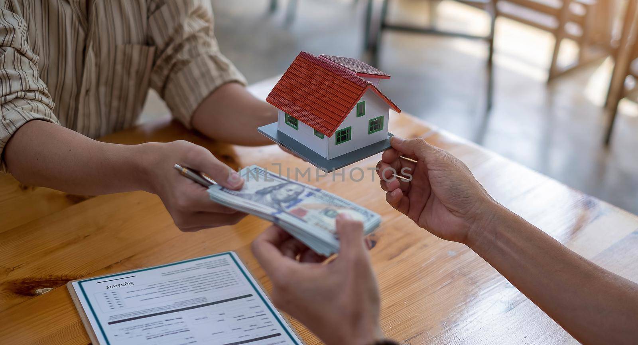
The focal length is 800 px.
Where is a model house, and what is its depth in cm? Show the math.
Pixel: (331, 107)
Edges: (271, 91), (387, 122)
Apparent span = √((387 − 271)² + (122 − 91)²) = 120 px
Real span ≈ 12.3 cm
Distance = focal length × real span ÷ apparent span = 800 × 12.3 ÷ 120 = 82.0 cm
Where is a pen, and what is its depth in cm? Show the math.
Pixel: (195, 175)
Edges: (173, 165), (214, 184)
Apparent span = √((214 − 173)² + (184 − 165)²) = 45 px
Real span ≈ 4.4 cm
Distance = focal length × real span ÷ apparent span = 800 × 4.4 ÷ 45 = 78.2 cm
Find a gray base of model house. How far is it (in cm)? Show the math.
Pixel: (318, 158)
Edges: (257, 129), (388, 147)
Apparent span = √((388 − 257)² + (147 − 129)²) = 132 px
Real span ≈ 13.7 cm
Distance = focal length × real span ÷ apparent span = 800 × 13.7 ÷ 132 = 83.0 cm
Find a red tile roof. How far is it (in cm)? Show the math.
Pixel: (319, 92)
Edges: (272, 89), (400, 110)
Apparent span = √((400 − 272)² + (110 − 89)²) = 130 px
Real span ≈ 13.1 cm
Distance = focal length × real span ÷ apparent span = 800 × 13.1 ÷ 130 = 80.6 cm
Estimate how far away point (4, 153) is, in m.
0.860
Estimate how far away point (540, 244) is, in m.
0.799
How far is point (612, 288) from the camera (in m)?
0.758
